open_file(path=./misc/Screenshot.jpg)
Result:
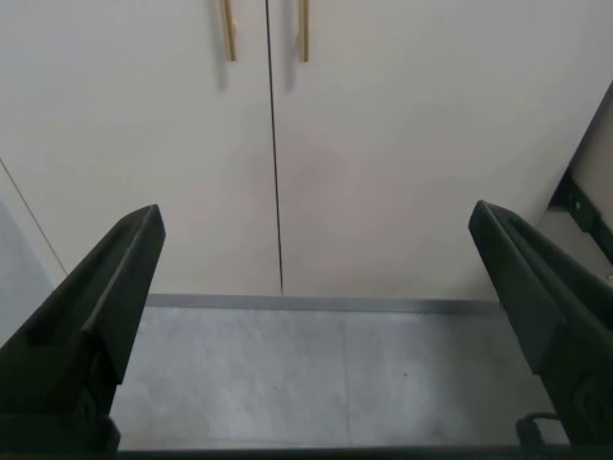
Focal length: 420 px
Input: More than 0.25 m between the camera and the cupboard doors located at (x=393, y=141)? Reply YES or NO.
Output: YES.
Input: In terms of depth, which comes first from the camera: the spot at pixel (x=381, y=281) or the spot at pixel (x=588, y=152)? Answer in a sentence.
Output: Of the spot at pixel (x=381, y=281) and the spot at pixel (x=588, y=152), the one in front from the camera's view is the spot at pixel (x=588, y=152).
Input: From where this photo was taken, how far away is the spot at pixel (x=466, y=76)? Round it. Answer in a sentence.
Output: The scene depth at the spot at pixel (x=466, y=76) is 0.51 m.
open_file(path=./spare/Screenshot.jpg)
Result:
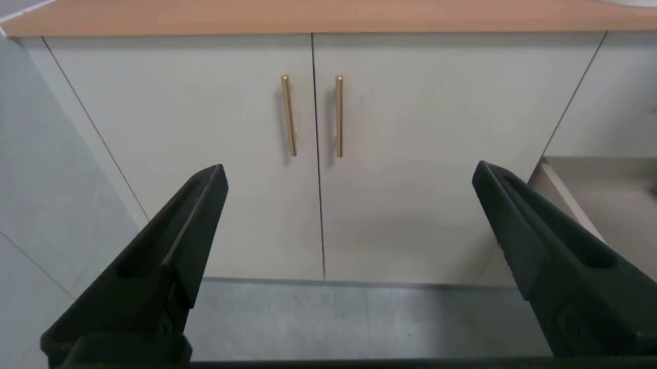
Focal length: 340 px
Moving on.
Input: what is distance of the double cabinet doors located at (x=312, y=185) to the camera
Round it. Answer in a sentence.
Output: The double cabinet doors located at (x=312, y=185) appear at a camera distance of 0.68 m.
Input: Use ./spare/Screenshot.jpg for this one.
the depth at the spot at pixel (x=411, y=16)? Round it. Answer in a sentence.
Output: The spot at pixel (x=411, y=16) has a depth from the camera of 0.46 m.
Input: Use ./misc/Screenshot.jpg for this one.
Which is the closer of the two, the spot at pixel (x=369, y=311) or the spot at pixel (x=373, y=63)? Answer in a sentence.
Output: In the comparison between the spot at pixel (x=369, y=311) and the spot at pixel (x=373, y=63), the closer to the camera is the spot at pixel (x=373, y=63).
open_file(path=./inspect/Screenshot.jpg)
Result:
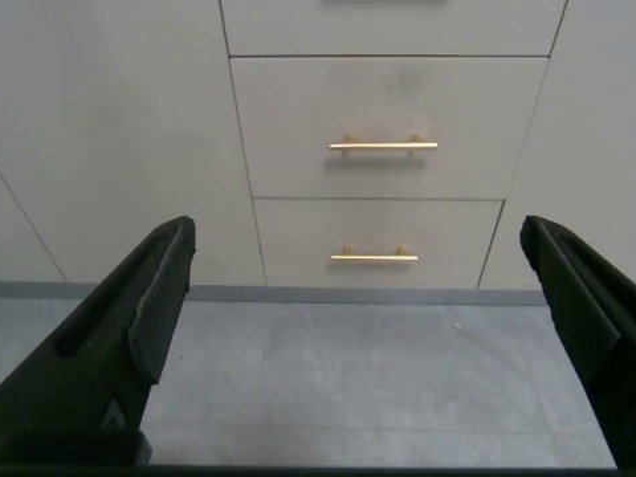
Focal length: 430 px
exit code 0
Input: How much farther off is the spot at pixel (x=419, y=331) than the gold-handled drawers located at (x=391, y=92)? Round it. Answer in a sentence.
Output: Depth-wise, the spot at pixel (x=419, y=331) exceeds the gold-handled drawers located at (x=391, y=92) by 0.29 m.
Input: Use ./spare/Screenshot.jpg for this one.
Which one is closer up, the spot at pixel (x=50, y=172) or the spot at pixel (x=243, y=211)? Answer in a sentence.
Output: Between the spot at pixel (x=50, y=172) and the spot at pixel (x=243, y=211), the lens is nearest to the spot at pixel (x=50, y=172).
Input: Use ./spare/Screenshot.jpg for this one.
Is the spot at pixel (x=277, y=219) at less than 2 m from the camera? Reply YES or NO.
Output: YES.
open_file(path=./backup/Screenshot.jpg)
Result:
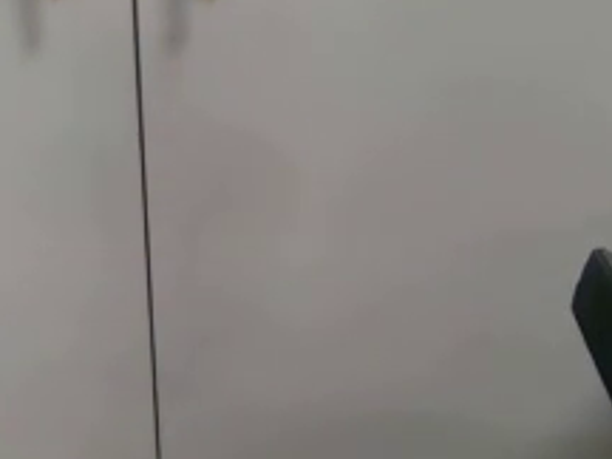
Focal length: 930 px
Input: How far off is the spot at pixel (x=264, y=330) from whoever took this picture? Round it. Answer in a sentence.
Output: The distance between the lens and the spot at pixel (x=264, y=330) is 0.68 m.
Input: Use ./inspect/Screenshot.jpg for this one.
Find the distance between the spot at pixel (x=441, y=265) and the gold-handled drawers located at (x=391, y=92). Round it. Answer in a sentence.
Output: Between the spot at pixel (x=441, y=265) and the gold-handled drawers located at (x=391, y=92), the distance is 0.38 m.
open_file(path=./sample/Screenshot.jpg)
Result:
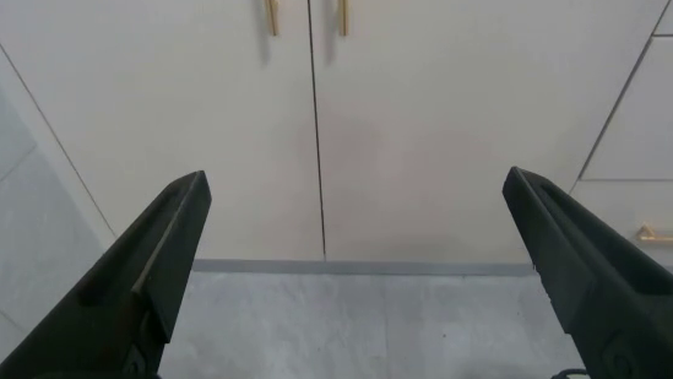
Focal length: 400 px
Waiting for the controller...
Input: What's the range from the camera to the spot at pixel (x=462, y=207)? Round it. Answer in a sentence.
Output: In camera coordinates, the spot at pixel (x=462, y=207) has a depth of 0.68 m.
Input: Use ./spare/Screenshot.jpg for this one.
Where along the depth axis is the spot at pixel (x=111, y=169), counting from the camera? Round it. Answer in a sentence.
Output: The picture puts the spot at pixel (x=111, y=169) at a depth of 0.67 m.
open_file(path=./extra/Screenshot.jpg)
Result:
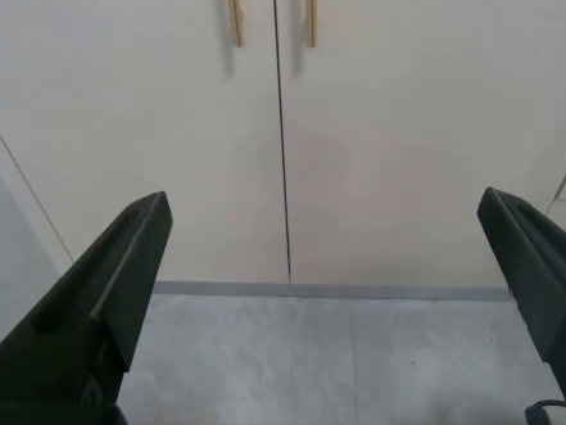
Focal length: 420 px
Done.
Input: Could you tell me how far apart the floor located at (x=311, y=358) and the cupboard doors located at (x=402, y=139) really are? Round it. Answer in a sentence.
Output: The Euclidean distance from the floor located at (x=311, y=358) to the cupboard doors located at (x=402, y=139) measures 0.45 m.
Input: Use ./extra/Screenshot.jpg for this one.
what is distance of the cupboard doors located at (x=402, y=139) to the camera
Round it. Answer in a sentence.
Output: From the lens, the cupboard doors located at (x=402, y=139) are about 0.57 m away.
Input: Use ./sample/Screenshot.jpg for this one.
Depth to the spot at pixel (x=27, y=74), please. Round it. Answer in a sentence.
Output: The spot at pixel (x=27, y=74) is at a depth of 0.54 m.
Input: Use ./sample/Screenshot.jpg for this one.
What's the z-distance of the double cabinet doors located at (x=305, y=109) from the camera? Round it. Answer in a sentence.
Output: The z-distance from the camera to the double cabinet doors located at (x=305, y=109) is 0.57 m.
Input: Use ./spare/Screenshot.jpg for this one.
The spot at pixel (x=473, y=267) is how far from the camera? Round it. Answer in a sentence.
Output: Relative to the camera, the spot at pixel (x=473, y=267) sits at a depth of 0.85 m.
